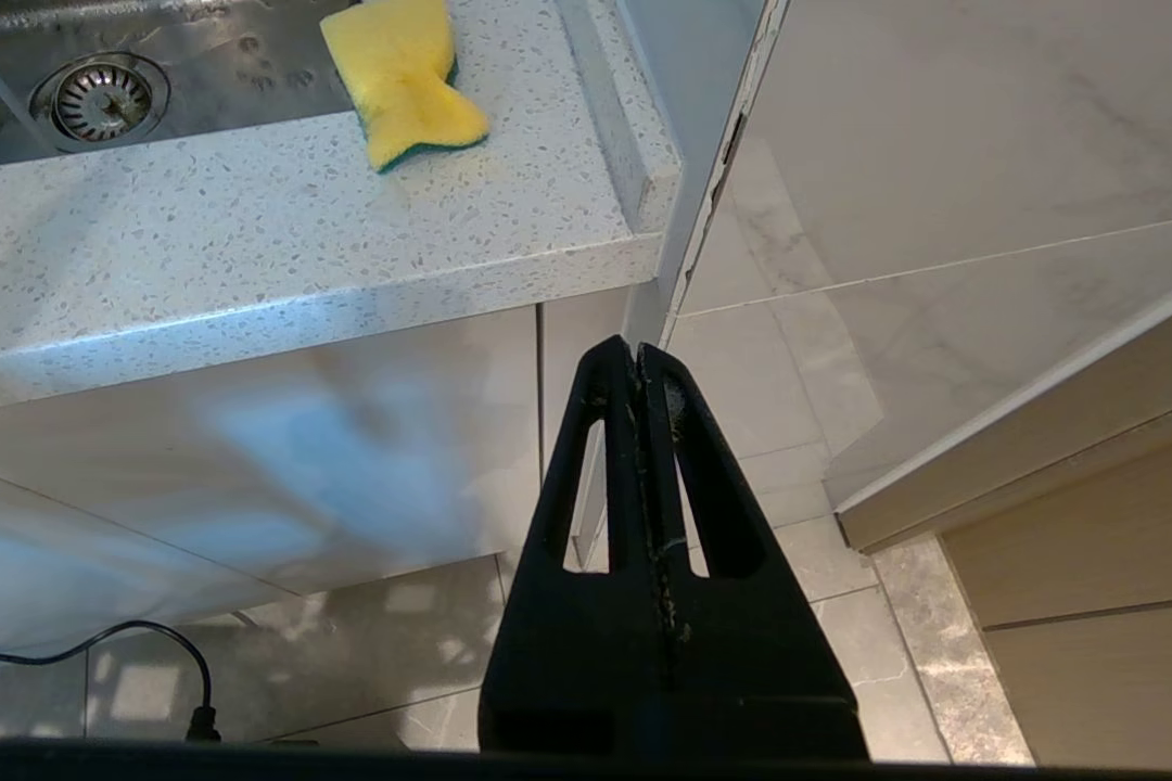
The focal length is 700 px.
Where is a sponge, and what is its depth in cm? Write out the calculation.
Location: (386, 36)
Edges: (350, 97), (454, 61)
Size in the image = sqrt((454 - 350)^2 + (97 - 61)^2) = 110 px
Actual size ≈ 5.4 cm
Distance from the camera = focal length * actual size / size in the image = 700 * 5.4 / 110 = 34.4 cm
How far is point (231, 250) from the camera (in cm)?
31.0
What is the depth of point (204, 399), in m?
0.403
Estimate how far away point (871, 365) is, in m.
0.524
